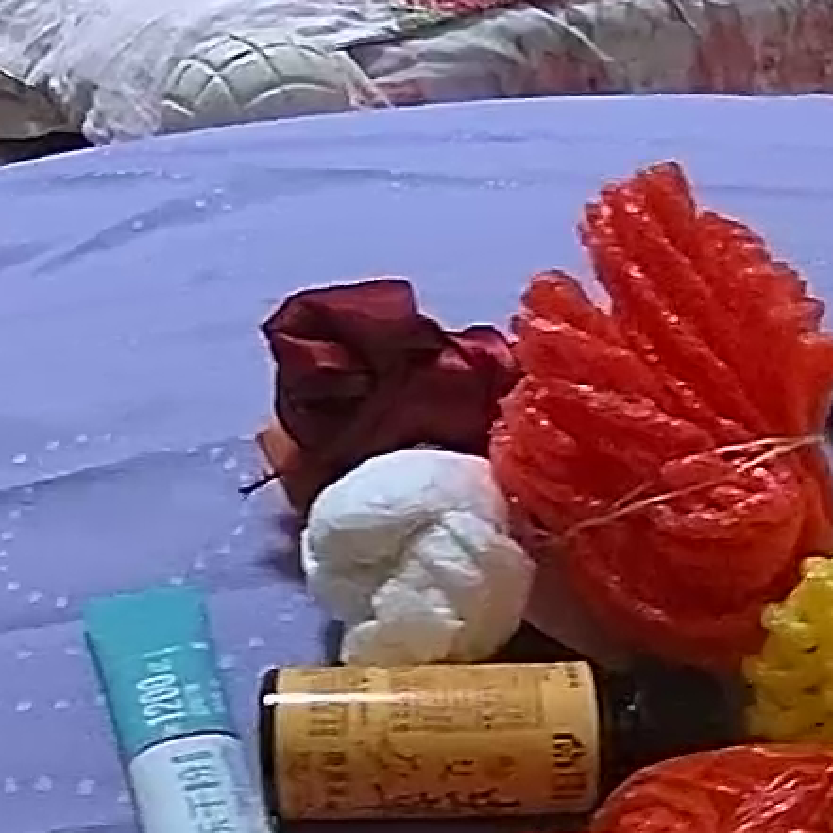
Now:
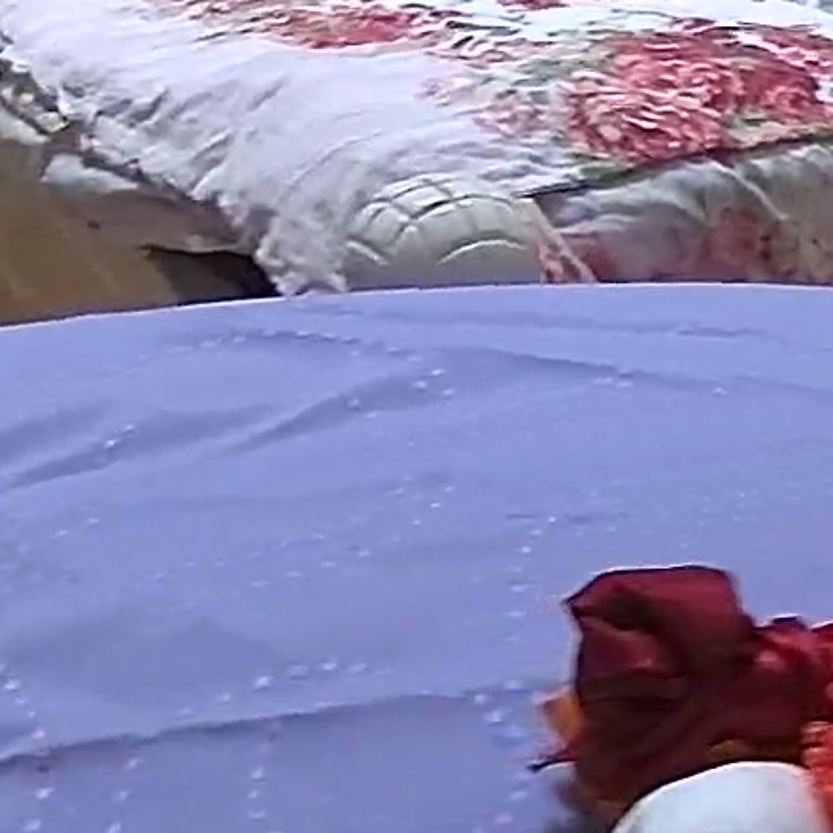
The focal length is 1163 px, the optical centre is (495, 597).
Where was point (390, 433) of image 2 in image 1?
[167, 246]
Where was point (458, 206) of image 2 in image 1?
[261, 55]
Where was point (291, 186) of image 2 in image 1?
[114, 58]
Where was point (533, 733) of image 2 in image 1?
[254, 468]
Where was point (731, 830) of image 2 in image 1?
[392, 499]
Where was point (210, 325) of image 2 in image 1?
[18, 178]
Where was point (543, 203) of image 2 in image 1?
[357, 53]
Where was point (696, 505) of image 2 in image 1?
[450, 277]
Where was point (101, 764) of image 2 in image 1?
out of view
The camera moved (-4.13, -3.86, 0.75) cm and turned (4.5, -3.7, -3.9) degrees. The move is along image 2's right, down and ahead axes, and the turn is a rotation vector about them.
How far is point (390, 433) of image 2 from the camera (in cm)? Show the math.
Match in image 1: (167, 246)
Lens distortion: too large to triangulate
Depth by eye ~ 34.7 cm
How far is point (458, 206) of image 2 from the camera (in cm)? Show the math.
Match in image 1: (261, 55)
Lens distortion: too large to triangulate
Depth by eye ~ 48.7 cm
